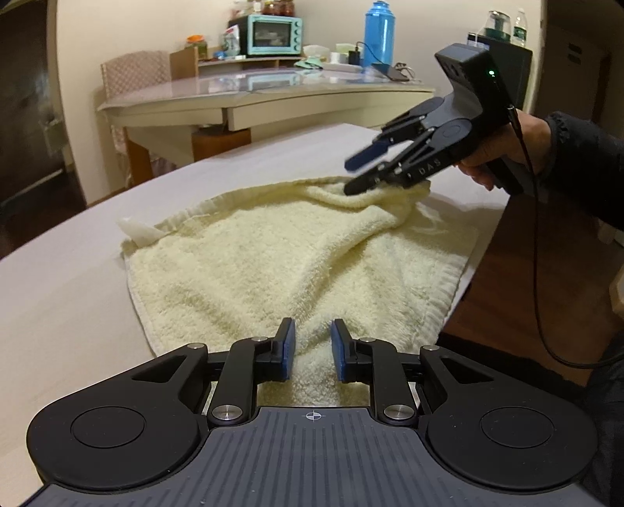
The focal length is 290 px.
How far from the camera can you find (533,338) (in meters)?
0.896

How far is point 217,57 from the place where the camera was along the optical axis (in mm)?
1488

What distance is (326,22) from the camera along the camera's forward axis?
1444 millimetres

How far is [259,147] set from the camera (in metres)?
0.449

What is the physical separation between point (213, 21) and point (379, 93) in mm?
1540

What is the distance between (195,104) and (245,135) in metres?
0.106

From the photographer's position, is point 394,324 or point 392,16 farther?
point 392,16

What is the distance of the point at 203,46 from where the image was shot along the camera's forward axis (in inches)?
53.03

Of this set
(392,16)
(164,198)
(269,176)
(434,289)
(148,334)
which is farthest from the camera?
(392,16)

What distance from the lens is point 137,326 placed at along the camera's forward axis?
6.61 inches

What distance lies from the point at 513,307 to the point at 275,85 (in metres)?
1.223

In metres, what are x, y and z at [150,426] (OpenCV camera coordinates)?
(-0.037, 0.038, 0.050)

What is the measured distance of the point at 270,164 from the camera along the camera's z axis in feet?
1.264

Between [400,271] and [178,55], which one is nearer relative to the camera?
[400,271]

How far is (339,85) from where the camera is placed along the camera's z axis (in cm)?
55.9

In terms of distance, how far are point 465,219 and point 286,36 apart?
197.1cm

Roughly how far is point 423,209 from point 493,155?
0.315ft

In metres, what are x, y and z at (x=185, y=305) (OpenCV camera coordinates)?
(-0.084, 0.032, 0.178)

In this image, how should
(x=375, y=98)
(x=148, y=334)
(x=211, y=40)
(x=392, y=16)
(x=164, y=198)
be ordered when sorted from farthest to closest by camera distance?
(x=211, y=40)
(x=392, y=16)
(x=375, y=98)
(x=164, y=198)
(x=148, y=334)

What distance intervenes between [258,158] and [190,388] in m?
0.384

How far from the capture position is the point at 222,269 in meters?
0.204

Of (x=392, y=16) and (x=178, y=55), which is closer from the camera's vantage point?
(x=392, y=16)

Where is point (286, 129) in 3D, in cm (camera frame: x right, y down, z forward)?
(-5.2, -24.8, 52.9)
